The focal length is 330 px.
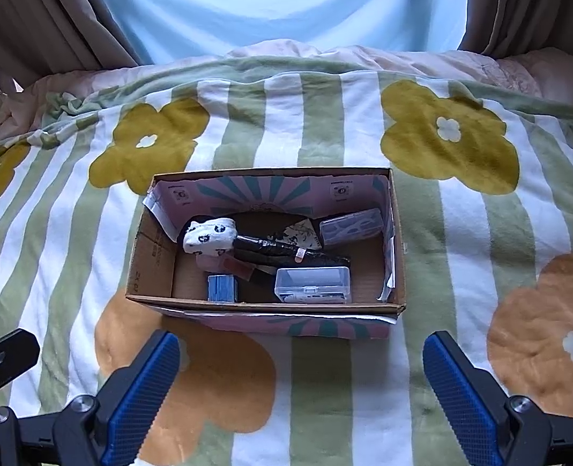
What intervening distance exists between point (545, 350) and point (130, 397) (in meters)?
0.476

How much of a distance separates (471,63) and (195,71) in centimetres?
63.5

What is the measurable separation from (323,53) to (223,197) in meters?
0.416

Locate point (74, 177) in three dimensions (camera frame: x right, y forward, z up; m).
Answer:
(-0.453, 0.593, 0.121)

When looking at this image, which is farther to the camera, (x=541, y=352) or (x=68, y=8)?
(x=68, y=8)

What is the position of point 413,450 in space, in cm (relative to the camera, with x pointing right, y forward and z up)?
(14.6, 30.1, -25.1)

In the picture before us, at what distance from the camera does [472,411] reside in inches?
2.82

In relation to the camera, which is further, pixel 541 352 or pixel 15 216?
pixel 15 216

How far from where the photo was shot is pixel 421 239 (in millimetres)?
425

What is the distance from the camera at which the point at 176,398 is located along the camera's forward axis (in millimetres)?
371

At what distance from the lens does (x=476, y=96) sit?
54.0 centimetres

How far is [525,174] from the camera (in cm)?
42.9

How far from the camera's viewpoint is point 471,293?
38.5cm

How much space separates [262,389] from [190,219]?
0.901 feet

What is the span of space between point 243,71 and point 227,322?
1.727 ft

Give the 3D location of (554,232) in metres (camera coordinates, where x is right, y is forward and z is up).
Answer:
(0.393, 0.366, 0.005)

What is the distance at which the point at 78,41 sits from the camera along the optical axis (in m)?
0.746

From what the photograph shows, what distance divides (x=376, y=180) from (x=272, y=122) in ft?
0.906

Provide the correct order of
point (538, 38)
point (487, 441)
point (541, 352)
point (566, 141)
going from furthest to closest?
point (538, 38), point (566, 141), point (541, 352), point (487, 441)

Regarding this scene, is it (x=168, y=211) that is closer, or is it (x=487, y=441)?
(x=487, y=441)

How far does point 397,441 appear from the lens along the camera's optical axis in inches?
12.28

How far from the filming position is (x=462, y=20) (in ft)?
2.183

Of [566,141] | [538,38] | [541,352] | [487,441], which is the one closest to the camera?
[487,441]
